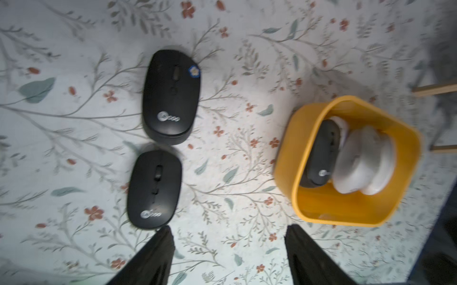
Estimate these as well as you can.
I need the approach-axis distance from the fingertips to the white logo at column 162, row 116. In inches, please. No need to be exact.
4

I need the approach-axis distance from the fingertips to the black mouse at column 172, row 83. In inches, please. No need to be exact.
4

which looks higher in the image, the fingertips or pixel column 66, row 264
the fingertips

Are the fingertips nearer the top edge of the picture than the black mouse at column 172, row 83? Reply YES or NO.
NO

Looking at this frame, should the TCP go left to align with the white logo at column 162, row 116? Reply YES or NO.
YES

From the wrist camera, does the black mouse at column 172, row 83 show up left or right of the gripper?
left

